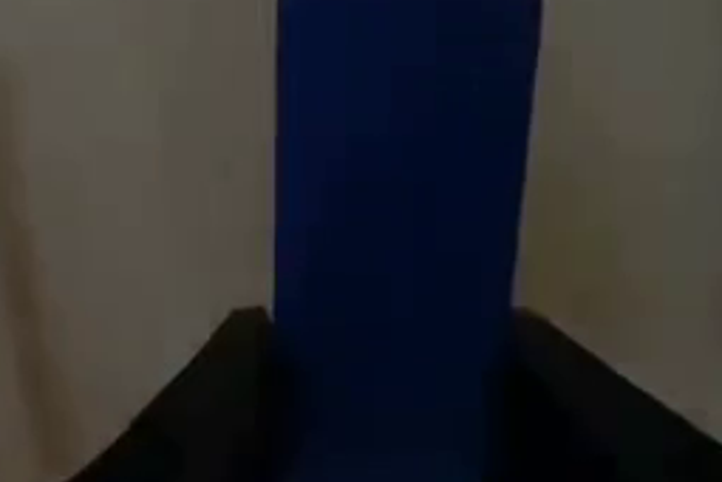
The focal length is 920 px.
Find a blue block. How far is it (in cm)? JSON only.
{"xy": [406, 168], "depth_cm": 9.1}
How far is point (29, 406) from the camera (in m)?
0.196
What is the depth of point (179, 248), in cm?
18.6
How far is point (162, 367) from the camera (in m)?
0.189
